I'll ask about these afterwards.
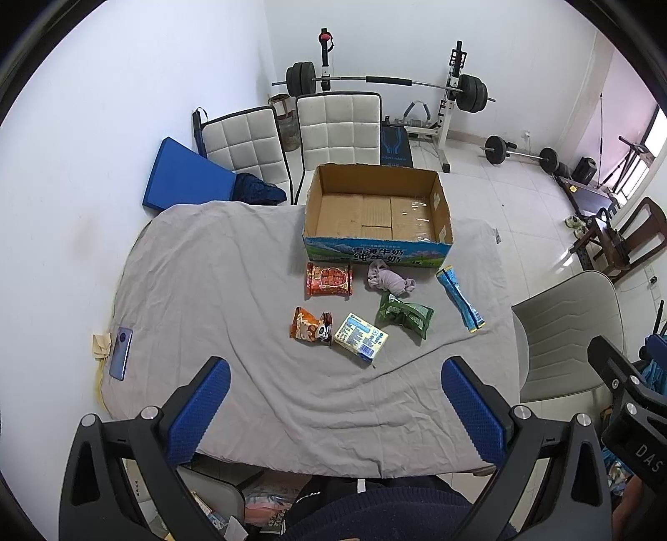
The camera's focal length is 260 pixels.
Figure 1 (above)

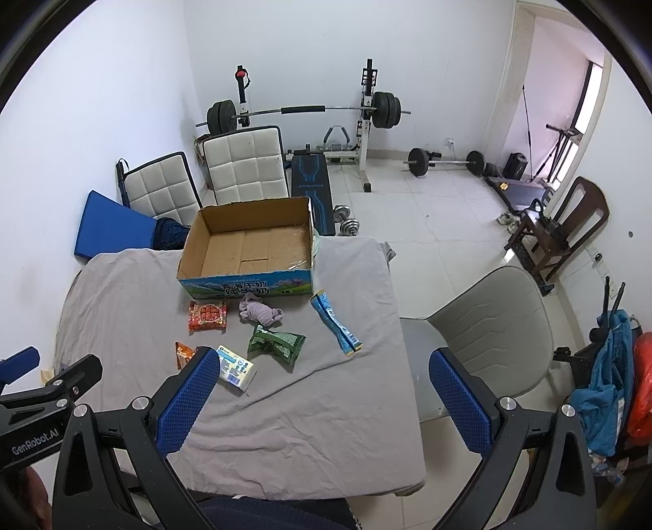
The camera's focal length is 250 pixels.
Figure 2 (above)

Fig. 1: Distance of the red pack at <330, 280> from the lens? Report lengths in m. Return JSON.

{"value_m": 0.603}

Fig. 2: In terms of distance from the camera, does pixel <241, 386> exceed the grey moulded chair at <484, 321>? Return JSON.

{"value": false}

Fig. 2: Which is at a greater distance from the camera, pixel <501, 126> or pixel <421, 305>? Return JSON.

{"value": "pixel <501, 126>"}

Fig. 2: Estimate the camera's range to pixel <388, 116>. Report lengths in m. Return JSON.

{"value_m": 1.627}

